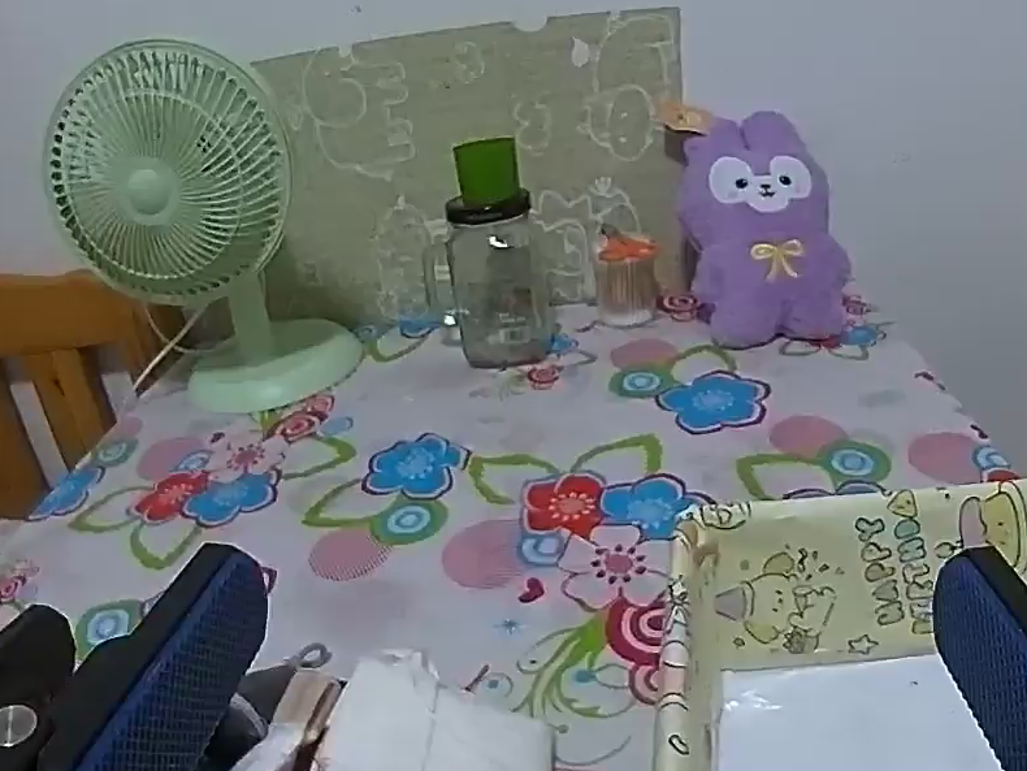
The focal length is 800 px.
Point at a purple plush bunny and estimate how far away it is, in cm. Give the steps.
Position in the image: (753, 199)
Edge pixels: (694, 242), (829, 218)
Span in the image = √((829 - 694)² + (242 - 218)²) = 137 px
Real span ≈ 12.2 cm
Depth = focal length × real span / span in the image = 800 × 12.2 / 137 = 71.2 cm
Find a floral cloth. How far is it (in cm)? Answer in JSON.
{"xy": [486, 522], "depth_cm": 47.9}
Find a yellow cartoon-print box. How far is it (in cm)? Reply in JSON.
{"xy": [840, 574], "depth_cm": 30.4}
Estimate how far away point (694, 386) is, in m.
0.619
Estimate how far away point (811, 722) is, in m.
0.298
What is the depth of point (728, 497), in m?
0.480
